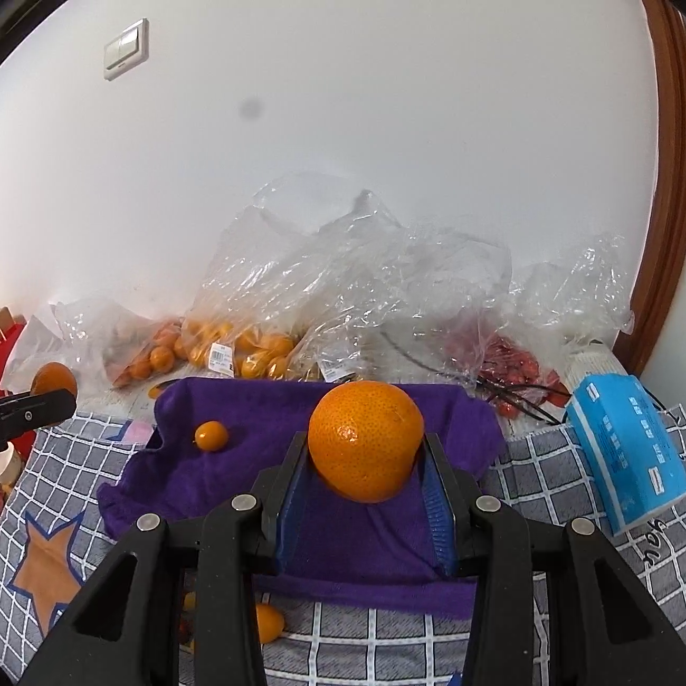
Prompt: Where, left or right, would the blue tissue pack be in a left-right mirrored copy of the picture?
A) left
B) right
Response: A) left

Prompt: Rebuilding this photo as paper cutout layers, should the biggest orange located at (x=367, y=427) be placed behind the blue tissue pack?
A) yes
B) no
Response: B) no

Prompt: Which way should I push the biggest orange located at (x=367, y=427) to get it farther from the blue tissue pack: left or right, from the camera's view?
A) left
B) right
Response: A) left

